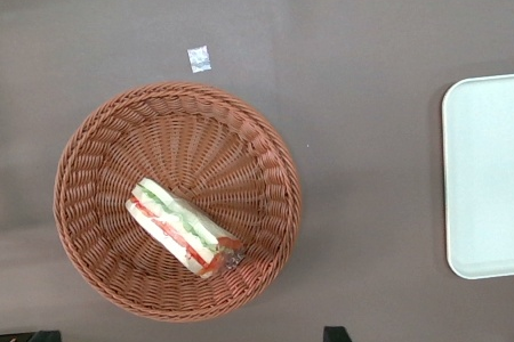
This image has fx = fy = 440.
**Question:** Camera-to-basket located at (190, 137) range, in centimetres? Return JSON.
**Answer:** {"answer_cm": 56.1}

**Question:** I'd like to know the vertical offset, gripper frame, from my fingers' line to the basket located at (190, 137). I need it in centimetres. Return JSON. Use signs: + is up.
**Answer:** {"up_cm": 3.1}

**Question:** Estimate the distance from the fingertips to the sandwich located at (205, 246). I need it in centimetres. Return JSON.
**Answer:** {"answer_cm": 31.2}

